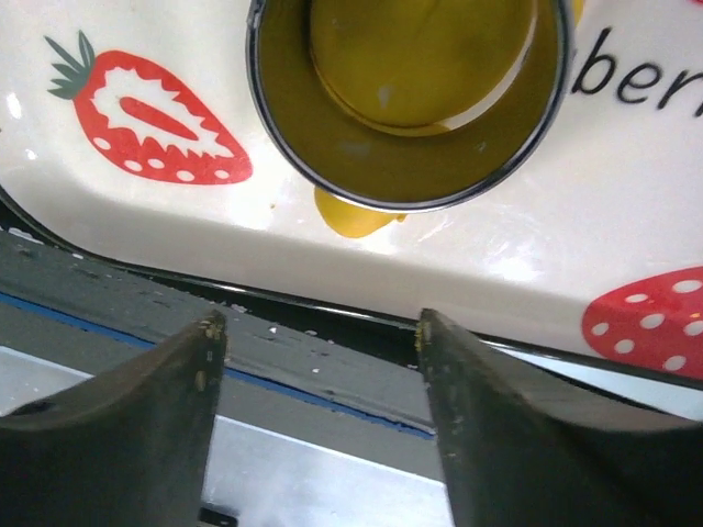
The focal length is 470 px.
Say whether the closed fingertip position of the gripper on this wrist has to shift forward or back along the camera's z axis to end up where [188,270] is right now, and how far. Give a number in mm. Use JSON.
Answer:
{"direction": "forward", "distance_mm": 37}

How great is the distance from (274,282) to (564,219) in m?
0.107

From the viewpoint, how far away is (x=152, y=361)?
0.097 m

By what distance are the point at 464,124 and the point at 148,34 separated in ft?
0.301

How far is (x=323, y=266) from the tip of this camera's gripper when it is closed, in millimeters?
39

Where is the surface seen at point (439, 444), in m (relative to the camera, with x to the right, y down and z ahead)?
(0.023, 0.048, 0.125)

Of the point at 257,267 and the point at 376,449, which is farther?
the point at 376,449

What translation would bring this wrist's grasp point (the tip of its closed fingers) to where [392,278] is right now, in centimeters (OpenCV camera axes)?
(2.5, -1.2, 3.8)

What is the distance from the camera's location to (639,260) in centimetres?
16.7

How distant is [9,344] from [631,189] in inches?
12.84

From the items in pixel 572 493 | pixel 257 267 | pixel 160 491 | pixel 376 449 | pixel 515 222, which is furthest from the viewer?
pixel 376 449

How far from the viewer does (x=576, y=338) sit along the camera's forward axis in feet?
0.622

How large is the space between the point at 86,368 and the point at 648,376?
29.8 centimetres

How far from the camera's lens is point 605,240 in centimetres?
16.3

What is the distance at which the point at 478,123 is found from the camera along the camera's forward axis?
0.127m

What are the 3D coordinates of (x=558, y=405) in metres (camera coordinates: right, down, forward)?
(0.033, 0.022, 0.076)

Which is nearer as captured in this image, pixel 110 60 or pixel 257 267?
pixel 110 60

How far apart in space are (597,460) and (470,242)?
4.75 inches

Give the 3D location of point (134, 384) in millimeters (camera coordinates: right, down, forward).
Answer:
(-40, 22, 84)

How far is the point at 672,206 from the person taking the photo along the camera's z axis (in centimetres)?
15.0

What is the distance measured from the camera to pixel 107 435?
66mm

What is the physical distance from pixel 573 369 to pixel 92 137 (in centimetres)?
22.3

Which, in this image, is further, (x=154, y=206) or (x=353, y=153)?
(x=154, y=206)

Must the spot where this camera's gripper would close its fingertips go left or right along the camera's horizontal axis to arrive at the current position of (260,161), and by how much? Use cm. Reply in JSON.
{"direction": "left", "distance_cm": 2.1}

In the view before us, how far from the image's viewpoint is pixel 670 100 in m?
0.127

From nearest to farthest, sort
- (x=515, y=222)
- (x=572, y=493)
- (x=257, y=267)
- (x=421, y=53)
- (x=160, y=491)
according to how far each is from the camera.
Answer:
(x=572, y=493) → (x=160, y=491) → (x=421, y=53) → (x=515, y=222) → (x=257, y=267)

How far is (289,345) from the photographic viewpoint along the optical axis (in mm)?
240
